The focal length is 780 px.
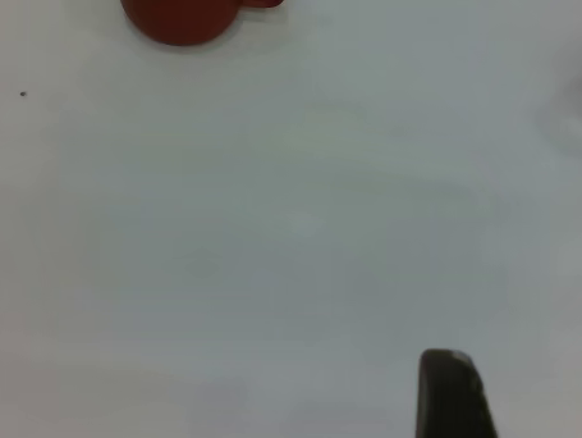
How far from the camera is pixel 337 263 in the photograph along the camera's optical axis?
0.478 m

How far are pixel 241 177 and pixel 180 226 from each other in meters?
0.051

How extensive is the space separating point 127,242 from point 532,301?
0.248 m

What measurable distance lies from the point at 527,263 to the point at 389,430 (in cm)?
13.7

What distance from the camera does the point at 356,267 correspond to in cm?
47.7

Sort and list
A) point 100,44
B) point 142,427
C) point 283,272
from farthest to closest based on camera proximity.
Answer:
point 100,44
point 283,272
point 142,427

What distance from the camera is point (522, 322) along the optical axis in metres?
0.463

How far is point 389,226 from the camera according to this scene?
1.612 ft

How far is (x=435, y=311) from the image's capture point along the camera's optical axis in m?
0.464

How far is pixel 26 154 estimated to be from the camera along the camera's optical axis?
1.674 feet

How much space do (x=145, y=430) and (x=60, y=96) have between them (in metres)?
0.237

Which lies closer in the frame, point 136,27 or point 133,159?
point 133,159

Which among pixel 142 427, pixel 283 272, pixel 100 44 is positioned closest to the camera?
pixel 142 427

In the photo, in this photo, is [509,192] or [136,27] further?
[136,27]

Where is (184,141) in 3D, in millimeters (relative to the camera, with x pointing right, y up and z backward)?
(-71, 52, -518)

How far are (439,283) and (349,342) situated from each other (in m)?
0.067

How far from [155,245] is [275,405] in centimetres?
12.4

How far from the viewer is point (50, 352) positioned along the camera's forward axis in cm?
44.8

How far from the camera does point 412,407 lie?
0.437m

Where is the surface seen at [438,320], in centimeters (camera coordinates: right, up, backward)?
(8.7, -6.0, -46.1)

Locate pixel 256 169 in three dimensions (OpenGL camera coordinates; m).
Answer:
(-0.023, 0.032, -0.509)

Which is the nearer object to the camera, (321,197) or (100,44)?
(321,197)

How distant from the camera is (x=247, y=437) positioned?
0.427 m
